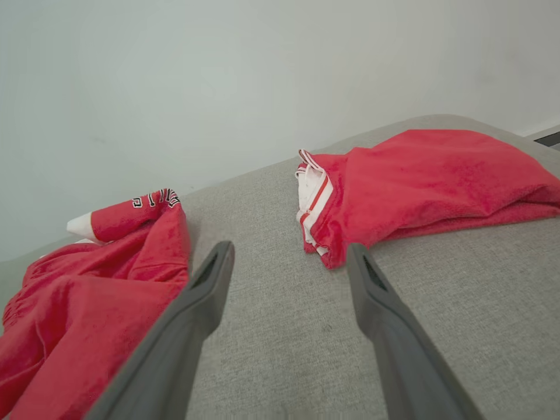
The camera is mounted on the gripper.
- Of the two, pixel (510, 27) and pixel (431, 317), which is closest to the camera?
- Looks like pixel (431, 317).
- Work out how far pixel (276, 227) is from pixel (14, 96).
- That's roughly 632 millimetres.
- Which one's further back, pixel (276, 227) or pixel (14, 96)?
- I'd go with pixel (14, 96).
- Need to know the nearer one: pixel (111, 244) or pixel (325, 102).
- Pixel (111, 244) is nearer the lens.
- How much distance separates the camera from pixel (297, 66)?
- It's roughly 574 millimetres from the lens.
